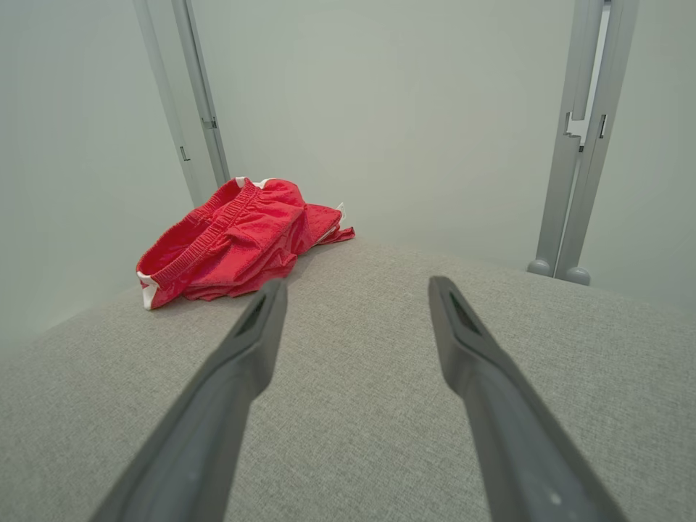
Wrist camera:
Query: I want to know how far the spot at pixel (260, 493) is from the camera. Give it in inches.
Result: About 8.3 inches
Query: I'm trying to figure out how much farther back the spot at pixel (442, 101) is than the spot at pixel (502, 313). Any idea? Give it in inches.
Result: About 13.6 inches
Query: What depth would a depth sensor at the camera report for the spot at pixel (685, 219)? Give it in inches.
Result: About 20.6 inches
Query: Camera-to-spot at pixel (585, 391) range? Give it in inches.
Result: About 9.7 inches
Query: Compute the depth of the spot at pixel (375, 107) in camera coordinates. Give it in inches.
Result: About 30.4 inches
Query: For this image, determine the depth of the spot at pixel (586, 246). Give it in inches.
Result: About 24.7 inches
